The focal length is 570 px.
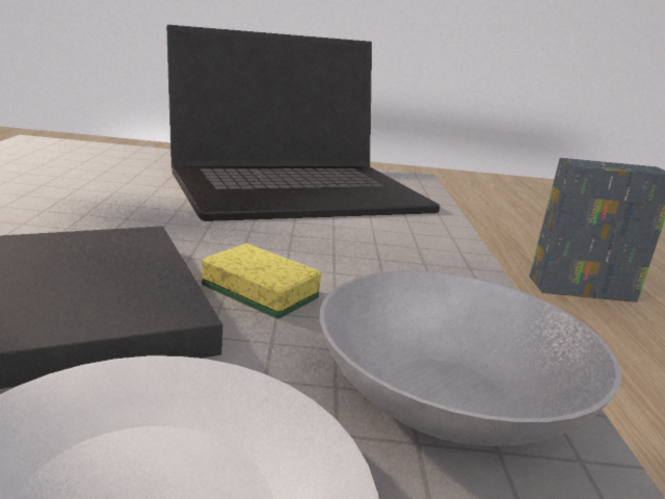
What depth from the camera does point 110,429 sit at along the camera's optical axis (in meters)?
0.32

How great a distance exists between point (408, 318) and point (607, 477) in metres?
0.17

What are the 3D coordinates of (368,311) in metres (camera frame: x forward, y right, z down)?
(0.447, 0.028, 0.048)

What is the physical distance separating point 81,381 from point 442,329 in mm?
271

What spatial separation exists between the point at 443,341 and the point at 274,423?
0.17 m

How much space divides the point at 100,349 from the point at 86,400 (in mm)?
47

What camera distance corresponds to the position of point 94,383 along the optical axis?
0.34 meters

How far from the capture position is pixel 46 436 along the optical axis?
30.7 cm

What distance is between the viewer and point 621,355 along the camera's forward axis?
2.14 metres

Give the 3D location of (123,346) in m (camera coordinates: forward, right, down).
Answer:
(0.379, -0.142, 0.066)

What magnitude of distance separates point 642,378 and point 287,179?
167.9cm

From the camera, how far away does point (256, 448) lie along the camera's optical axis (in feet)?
1.06

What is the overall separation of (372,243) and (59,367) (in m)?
0.40

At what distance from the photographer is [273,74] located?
0.92 metres

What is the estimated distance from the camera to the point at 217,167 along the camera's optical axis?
0.89 m

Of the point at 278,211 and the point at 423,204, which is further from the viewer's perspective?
the point at 423,204

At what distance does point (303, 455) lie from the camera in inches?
12.35

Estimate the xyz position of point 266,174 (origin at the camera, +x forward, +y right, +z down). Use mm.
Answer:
(881, -102, -117)

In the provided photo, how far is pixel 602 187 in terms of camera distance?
7.929 ft

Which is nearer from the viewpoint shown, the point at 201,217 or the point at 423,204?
the point at 201,217
